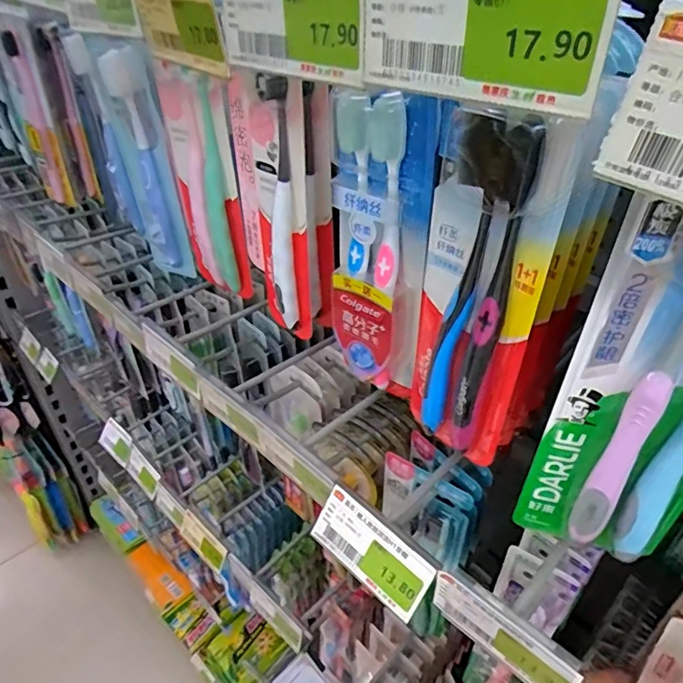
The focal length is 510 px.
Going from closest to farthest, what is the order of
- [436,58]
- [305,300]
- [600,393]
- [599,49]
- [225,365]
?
[599,49], [436,58], [600,393], [305,300], [225,365]

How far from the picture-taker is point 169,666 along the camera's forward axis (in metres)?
1.108

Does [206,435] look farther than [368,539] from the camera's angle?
Yes

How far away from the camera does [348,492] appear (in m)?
0.330

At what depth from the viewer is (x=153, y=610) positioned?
120.3cm

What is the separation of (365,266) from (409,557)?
6.84 inches

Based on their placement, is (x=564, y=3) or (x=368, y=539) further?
(x=368, y=539)

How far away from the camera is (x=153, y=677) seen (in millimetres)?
1120

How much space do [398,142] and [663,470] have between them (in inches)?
7.47

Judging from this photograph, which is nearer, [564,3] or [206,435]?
[564,3]

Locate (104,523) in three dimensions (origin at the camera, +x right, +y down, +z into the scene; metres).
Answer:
(-0.638, 0.489, 1.382)

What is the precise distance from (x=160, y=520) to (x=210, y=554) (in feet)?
1.360

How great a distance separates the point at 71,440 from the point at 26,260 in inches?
21.58

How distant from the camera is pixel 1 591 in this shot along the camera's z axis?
140.1 cm

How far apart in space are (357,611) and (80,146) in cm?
64.3

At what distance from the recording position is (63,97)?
57.3 cm

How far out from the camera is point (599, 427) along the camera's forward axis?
0.231m

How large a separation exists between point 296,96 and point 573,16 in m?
0.195

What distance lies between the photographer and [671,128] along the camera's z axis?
0.124 m

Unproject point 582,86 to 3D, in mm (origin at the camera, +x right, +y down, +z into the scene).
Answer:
(64, -68, 137)

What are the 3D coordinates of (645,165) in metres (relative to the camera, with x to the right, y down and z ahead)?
(0.078, -0.045, 0.131)

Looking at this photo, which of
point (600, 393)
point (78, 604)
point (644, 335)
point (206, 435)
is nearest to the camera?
point (644, 335)

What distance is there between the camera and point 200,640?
1.100 m
